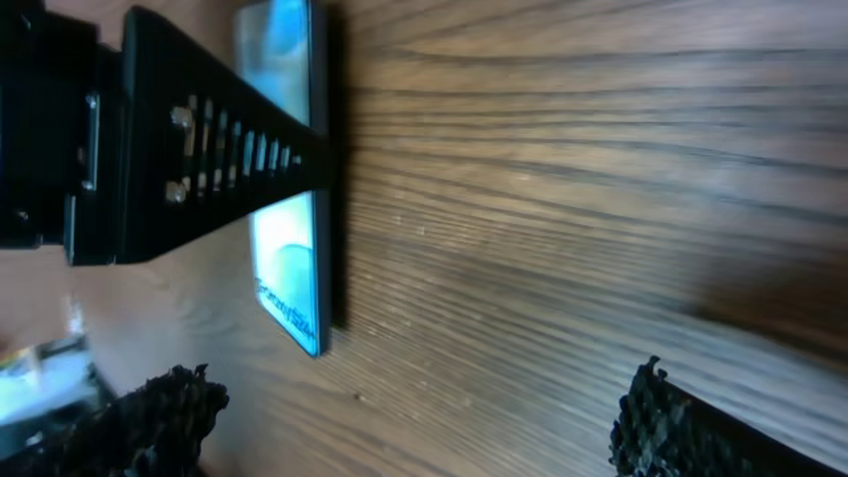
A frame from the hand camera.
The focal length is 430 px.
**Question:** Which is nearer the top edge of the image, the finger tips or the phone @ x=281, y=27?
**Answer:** the phone @ x=281, y=27

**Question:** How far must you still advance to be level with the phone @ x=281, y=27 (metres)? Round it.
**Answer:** 0.13 metres

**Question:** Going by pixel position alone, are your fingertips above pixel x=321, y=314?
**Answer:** no

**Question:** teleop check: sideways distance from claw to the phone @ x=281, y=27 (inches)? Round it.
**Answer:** left: 2 inches

